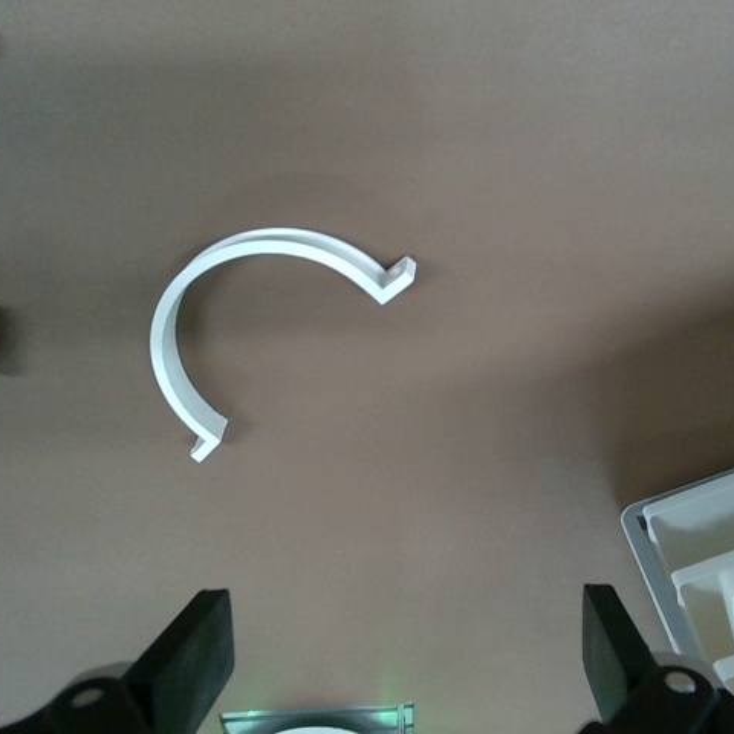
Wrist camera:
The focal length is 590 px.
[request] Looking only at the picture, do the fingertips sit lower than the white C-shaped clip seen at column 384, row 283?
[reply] Yes.
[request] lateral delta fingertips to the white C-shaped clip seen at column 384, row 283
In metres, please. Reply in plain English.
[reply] The lateral move that lines the hand up with the white C-shaped clip seen at column 384, row 283 is 0.027 metres to the left.
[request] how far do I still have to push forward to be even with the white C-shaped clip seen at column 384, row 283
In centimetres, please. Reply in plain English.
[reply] For the fingertips to be even with the white C-shaped clip seen at column 384, row 283, the arm must advance 19.0 centimetres.
